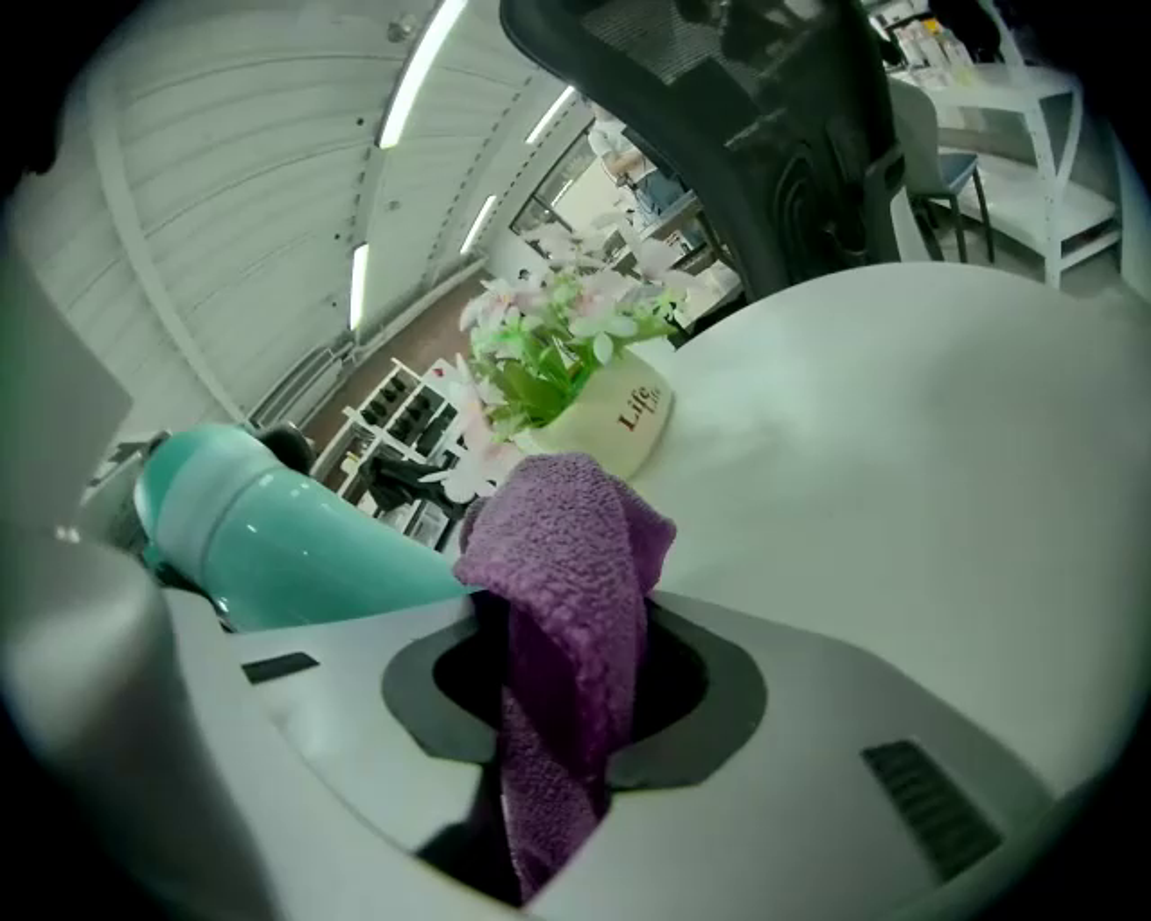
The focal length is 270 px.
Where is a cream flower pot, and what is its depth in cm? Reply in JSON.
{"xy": [617, 418], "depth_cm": 19.5}
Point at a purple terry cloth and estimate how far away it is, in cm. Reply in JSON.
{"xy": [565, 542], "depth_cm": 7.7}
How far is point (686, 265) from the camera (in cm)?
131.3
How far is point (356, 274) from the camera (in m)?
1.96
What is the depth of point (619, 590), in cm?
7.2
